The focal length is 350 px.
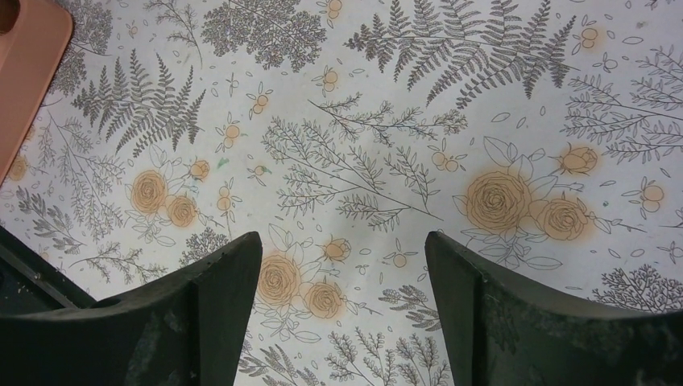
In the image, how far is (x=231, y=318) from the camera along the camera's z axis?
4.42 inches

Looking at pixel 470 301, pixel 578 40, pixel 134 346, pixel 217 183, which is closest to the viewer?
pixel 134 346

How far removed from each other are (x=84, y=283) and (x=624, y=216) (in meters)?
0.438

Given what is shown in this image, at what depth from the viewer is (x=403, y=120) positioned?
10.04 inches

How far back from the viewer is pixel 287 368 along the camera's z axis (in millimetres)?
264

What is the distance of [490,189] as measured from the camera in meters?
0.235

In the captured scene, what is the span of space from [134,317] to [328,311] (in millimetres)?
208

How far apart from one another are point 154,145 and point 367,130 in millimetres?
198

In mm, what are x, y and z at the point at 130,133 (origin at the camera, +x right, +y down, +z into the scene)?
(-200, -60, 323)

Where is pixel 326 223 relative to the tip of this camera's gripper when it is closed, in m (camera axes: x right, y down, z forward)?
(-0.013, 0.002, 0.115)

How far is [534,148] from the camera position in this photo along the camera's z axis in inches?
9.04

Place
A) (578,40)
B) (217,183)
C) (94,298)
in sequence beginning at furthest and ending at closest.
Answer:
(94,298), (217,183), (578,40)

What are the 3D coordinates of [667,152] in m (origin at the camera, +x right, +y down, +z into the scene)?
(0.196, -0.027, 0.209)

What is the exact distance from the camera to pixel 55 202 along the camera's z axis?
34.3 cm

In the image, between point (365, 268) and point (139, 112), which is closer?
point (365, 268)

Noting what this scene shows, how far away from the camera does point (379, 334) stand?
247 millimetres

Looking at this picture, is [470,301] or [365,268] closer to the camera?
[470,301]

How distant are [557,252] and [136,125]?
0.361 m

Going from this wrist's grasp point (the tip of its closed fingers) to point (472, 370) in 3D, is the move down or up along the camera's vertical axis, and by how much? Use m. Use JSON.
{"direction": "down", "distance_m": 0.031}

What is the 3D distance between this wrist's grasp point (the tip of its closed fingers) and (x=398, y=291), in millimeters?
115

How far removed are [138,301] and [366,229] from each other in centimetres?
19.0

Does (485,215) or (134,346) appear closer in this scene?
(134,346)

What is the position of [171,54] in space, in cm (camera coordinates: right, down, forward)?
(-16.0, -13.1, 31.8)

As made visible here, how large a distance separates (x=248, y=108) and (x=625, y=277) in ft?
0.957

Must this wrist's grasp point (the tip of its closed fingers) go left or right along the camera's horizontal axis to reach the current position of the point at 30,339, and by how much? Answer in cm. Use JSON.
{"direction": "left", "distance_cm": 4.1}

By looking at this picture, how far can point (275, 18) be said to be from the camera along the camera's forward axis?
0.291 metres

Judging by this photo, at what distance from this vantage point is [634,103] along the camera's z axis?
21.6cm
